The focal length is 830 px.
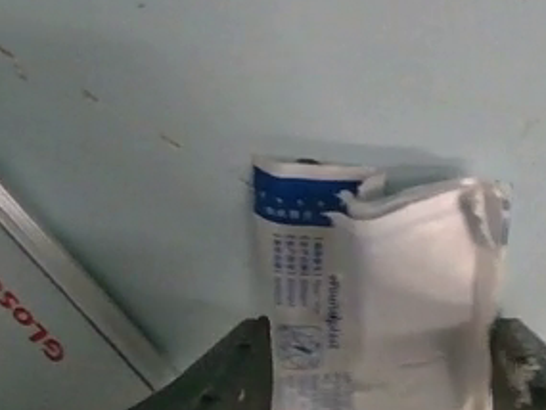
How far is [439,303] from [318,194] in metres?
0.027

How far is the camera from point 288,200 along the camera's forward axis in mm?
139

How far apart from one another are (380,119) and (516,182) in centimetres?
2.4

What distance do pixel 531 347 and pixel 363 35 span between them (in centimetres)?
5.5

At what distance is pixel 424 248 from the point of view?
13.2 cm

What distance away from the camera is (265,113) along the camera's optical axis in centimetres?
13.6

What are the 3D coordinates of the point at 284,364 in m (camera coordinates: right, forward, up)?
(0.003, 0.150, -0.029)

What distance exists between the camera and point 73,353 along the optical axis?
15.4cm

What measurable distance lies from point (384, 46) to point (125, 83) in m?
0.045

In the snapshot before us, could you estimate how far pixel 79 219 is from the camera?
6.34 inches

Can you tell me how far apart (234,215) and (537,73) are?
0.059 meters

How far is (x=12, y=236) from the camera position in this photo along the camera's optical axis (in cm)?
15.3

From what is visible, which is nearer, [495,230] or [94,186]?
[495,230]

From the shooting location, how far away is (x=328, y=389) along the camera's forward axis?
148 mm

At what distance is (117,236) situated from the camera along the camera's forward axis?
161 millimetres

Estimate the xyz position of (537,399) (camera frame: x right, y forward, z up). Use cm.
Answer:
(3.8, 11.3, -2.8)

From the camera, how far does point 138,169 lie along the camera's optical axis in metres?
0.151

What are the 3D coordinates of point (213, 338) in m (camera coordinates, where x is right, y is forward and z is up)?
(-0.011, 0.169, -0.027)

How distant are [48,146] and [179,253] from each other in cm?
3.0
